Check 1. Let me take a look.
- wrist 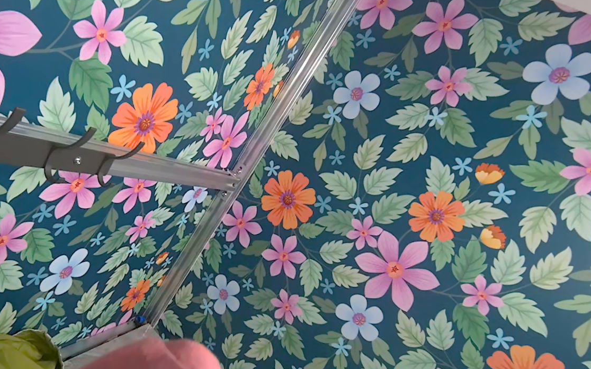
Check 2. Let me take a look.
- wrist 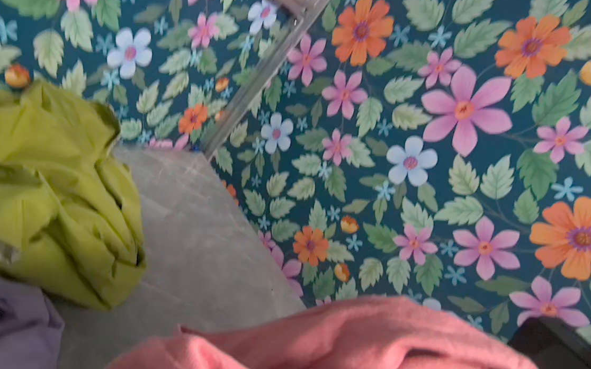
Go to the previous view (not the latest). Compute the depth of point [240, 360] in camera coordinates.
81.7 centimeters.

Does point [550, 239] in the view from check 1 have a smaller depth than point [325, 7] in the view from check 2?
Yes.

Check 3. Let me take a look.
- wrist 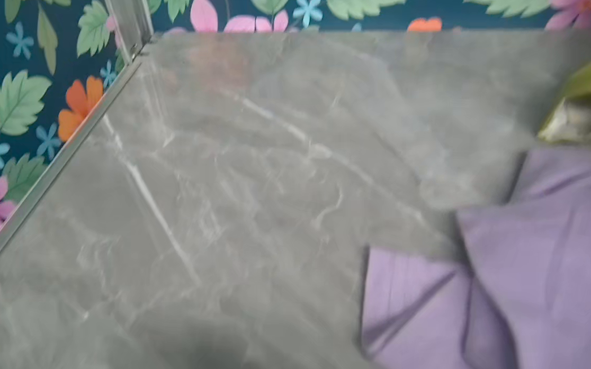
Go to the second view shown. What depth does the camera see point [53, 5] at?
45.8 centimeters.

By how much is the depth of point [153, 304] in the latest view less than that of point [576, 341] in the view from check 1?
47.8 centimeters.

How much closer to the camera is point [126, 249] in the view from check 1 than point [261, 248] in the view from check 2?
22.2 centimeters.

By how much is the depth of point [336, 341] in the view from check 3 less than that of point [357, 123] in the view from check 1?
58.9 centimeters.

